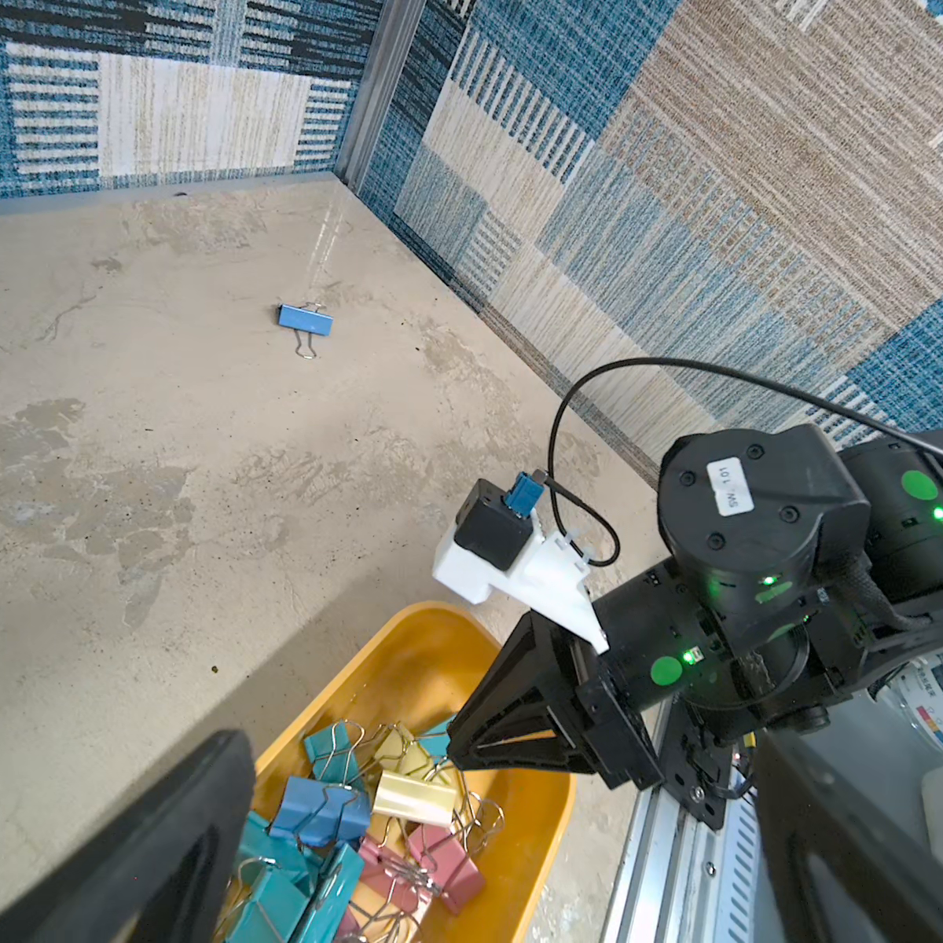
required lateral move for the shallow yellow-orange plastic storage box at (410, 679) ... left
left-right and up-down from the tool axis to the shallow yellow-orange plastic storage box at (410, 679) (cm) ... left by 7.5, down by 23.1
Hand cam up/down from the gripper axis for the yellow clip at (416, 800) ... down
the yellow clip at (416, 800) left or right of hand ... left
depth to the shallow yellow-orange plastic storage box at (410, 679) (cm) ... 39.7
